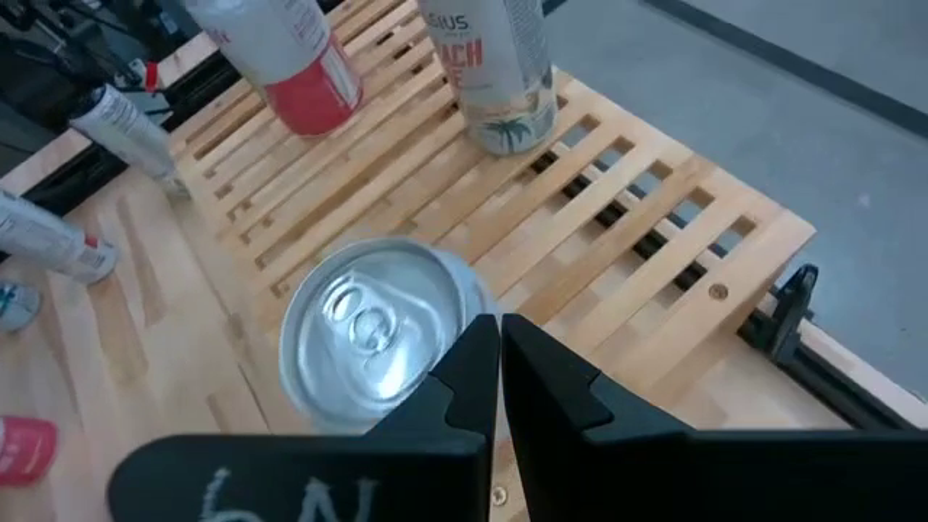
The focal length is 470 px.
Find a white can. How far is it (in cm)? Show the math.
Location: (39, 238)
Edges: (41, 264), (61, 219)
Apparent size = sqrt((61 - 41)^2 + (264 - 219)^2) = 49 px
Physical size ≈ 5.6 cm
Depth = focal length * physical size / apparent size = 470 * 5.6 / 49 = 53.7 cm
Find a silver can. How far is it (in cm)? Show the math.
Location: (387, 302)
Edges: (291, 400), (443, 253)
Apparent size = sqrt((443 - 291)^2 + (400 - 253)^2) = 211 px
Physical size ≈ 5.5 cm
Depth = focal length * physical size / apparent size = 470 * 5.5 / 211 = 12.3 cm
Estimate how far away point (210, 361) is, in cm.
48.8
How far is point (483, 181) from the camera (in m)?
0.288
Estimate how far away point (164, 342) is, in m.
0.515
